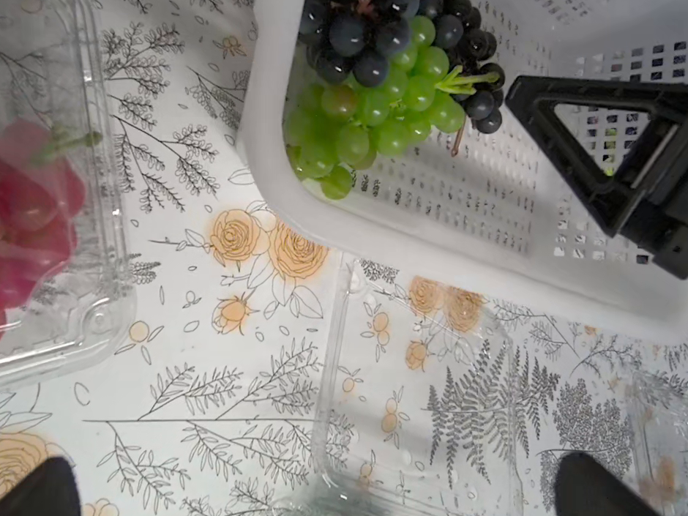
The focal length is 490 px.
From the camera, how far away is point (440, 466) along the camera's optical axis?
364mm

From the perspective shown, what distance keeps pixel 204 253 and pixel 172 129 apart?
0.061 m

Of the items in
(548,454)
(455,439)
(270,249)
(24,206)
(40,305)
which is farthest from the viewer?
(548,454)

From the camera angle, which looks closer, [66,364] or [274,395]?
[66,364]

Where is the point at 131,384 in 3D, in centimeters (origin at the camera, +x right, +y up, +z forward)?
(-10.1, -5.5, 23.5)

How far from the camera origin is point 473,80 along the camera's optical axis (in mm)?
270

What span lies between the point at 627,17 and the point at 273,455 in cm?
39.9

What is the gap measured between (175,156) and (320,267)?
0.105 m

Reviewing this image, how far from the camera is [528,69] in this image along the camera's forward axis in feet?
1.324

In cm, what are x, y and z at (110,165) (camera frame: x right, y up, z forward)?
(-11.0, 4.1, 22.1)

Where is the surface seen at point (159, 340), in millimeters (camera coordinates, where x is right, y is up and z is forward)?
(-91, -37, 241)

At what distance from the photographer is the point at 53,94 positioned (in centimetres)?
20.5

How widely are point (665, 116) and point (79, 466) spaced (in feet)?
0.924

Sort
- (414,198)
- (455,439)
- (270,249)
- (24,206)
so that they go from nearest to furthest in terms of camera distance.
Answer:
(24,206)
(270,249)
(414,198)
(455,439)

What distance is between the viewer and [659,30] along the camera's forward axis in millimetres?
381

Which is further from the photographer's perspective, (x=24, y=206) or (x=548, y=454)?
(x=548, y=454)

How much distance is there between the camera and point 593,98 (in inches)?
8.55

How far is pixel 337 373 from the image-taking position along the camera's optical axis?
308 mm

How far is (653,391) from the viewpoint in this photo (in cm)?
55.0

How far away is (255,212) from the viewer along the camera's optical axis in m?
0.269

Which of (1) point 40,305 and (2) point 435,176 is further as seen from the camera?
(2) point 435,176

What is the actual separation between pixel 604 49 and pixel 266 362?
359mm

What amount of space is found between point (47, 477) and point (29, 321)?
0.145 metres
